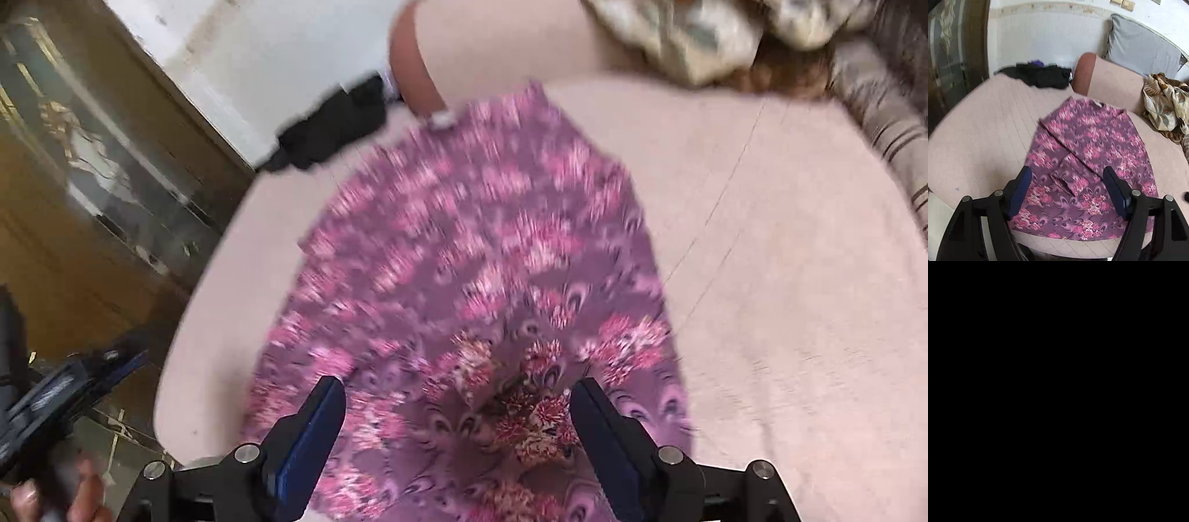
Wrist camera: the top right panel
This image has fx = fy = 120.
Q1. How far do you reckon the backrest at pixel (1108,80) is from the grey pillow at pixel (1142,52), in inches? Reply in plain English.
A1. The distance from the backrest at pixel (1108,80) to the grey pillow at pixel (1142,52) is 13.7 inches.

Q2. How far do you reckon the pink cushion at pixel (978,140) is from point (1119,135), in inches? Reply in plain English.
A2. The distance from the pink cushion at pixel (978,140) to point (1119,135) is 20.8 inches.

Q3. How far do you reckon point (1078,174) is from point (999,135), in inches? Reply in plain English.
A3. The distance from point (1078,174) to point (999,135) is 10.9 inches.

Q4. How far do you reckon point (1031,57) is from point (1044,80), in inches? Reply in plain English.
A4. The distance from point (1031,57) to point (1044,80) is 18.5 inches.

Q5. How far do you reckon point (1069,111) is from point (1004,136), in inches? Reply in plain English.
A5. The distance from point (1069,111) to point (1004,136) is 10.3 inches.

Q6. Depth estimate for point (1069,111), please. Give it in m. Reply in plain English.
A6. The estimated depth of point (1069,111) from the camera is 0.480 metres.

